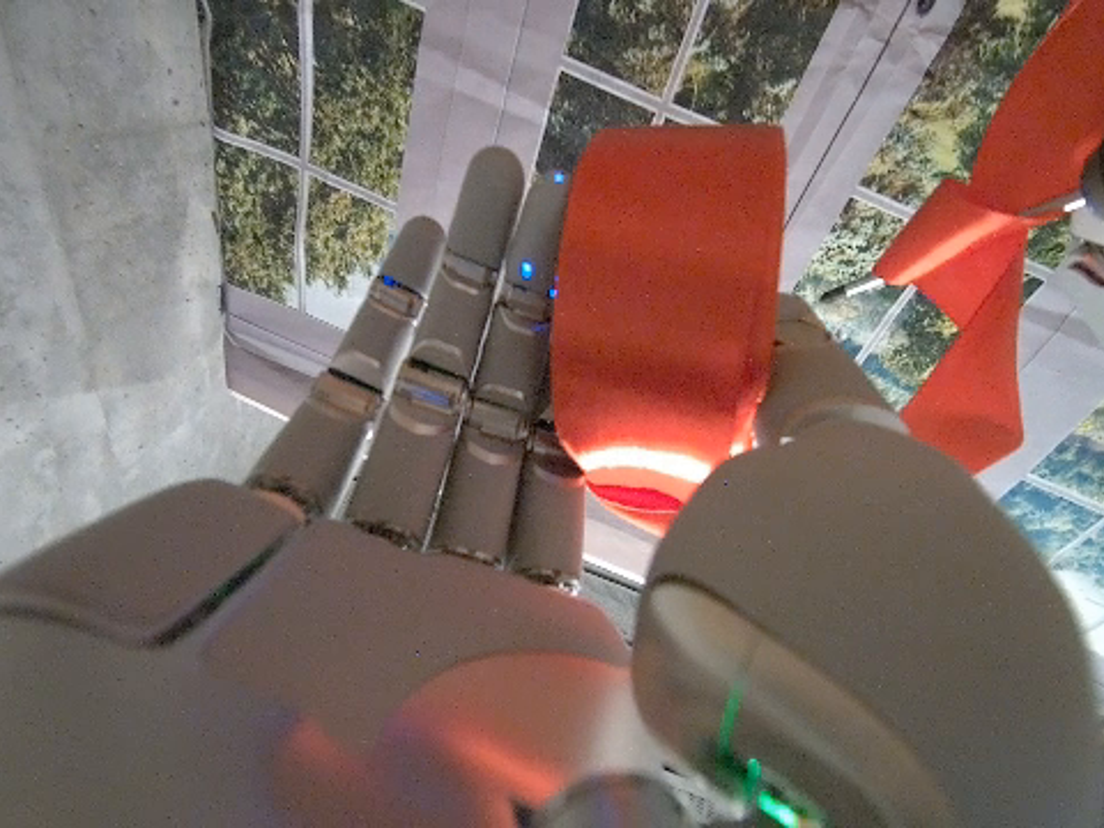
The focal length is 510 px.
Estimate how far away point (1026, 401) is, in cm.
61.7
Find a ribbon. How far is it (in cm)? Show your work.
Location: (668, 277)
Edge pixels: (554, 315), (774, 333)
Apparent size = √((774 - 554)² + (333 - 315)²) = 221 px
Actual size ≈ 4.1 cm
Depth = focal length × actual size / apparent size = 510 × 4.1 / 221 = 9.5 cm
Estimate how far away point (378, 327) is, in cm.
11.5
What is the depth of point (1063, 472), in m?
0.651
